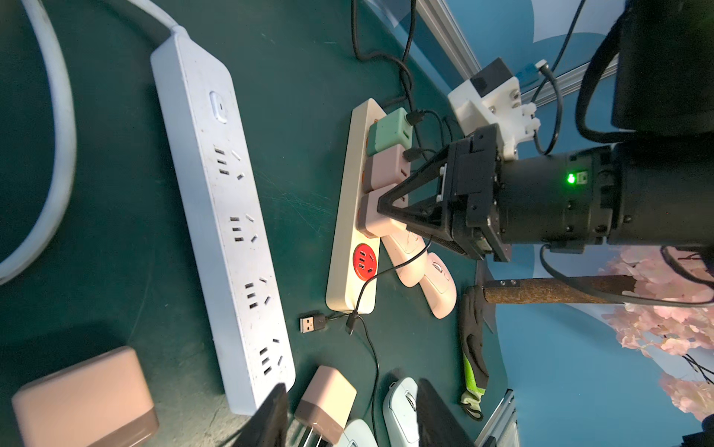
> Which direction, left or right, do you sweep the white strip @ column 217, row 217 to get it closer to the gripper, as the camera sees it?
right
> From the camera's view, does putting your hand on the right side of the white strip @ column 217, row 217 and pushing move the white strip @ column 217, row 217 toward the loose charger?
no
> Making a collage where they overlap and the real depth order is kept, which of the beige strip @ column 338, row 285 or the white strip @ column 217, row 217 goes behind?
the beige strip
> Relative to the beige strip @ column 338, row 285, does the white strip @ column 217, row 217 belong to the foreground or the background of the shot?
the foreground
